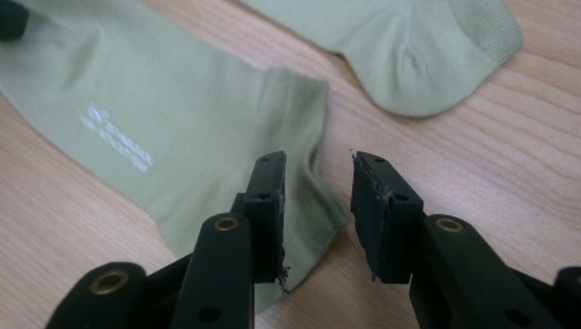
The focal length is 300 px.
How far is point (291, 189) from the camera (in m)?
0.107
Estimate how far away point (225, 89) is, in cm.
13.7
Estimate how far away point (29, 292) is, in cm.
11.9
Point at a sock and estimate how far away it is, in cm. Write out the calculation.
Pixel: (166, 115)
Endpoints: (141, 207), (210, 47)
Apparent span = √((210 - 141)² + (207 - 47)²) = 174 px
True span ≈ 8.2 cm
Distance from the camera = focal length × true span / apparent span = 300 × 8.2 / 174 = 14.1 cm
